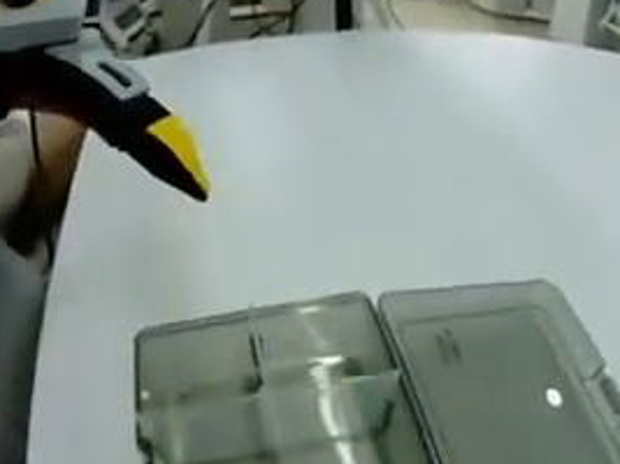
For pixel (175, 448) and pixel (319, 63), whose distance to the camera is larger?
pixel (319, 63)
Estimate depth: pixel (321, 203). [cm]
37.8 centimetres
camera to pixel (358, 114) longer than camera to pixel (300, 49)? True or false?
false
How much is the distance from pixel (300, 49) to pixel (282, 161) in cm?
33.4 centimetres
Estimate the distance between the camera and pixel (282, 161). [cm]
43.0 centimetres
Calculate the distance from pixel (175, 448) to pixel (321, 203). [cm]
22.6 centimetres
For this image, determine the depth of pixel (472, 353). [cm]
23.2 centimetres
dist pixel (358, 114) to pixel (319, 63) in cm?
17.3 centimetres
